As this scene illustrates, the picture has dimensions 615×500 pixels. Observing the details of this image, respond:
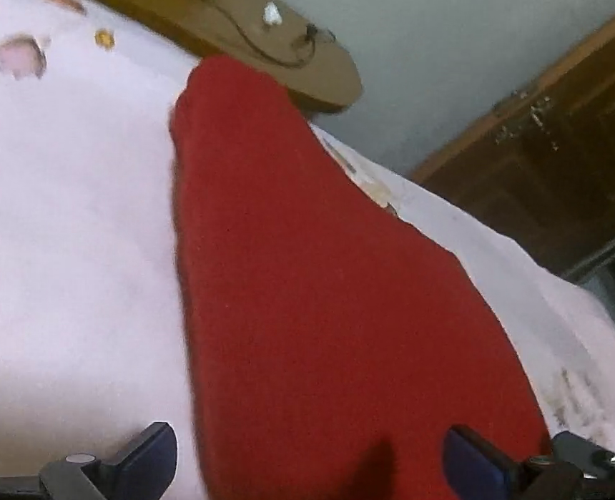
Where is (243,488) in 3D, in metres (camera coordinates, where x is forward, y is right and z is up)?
(0.153, -0.020, -0.073)

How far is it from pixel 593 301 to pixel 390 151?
0.696m

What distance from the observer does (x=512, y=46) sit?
1.231m

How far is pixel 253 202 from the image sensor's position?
0.219 metres

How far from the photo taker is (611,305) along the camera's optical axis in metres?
3.012

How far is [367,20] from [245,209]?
3.362 feet

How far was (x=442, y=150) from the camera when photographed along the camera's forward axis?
1.389m

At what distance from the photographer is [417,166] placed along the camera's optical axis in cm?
150.2

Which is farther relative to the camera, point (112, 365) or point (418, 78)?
point (418, 78)

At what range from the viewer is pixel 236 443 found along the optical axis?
160 millimetres

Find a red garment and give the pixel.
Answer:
[312,275]

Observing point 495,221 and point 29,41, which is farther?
point 495,221

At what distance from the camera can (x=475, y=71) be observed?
1274 millimetres

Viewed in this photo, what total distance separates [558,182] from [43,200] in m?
1.566

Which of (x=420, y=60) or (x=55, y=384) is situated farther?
(x=420, y=60)

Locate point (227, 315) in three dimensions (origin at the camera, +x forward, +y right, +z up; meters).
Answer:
(0.188, -0.028, -0.023)

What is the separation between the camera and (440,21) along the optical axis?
1.139 m

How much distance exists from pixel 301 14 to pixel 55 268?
1026 mm
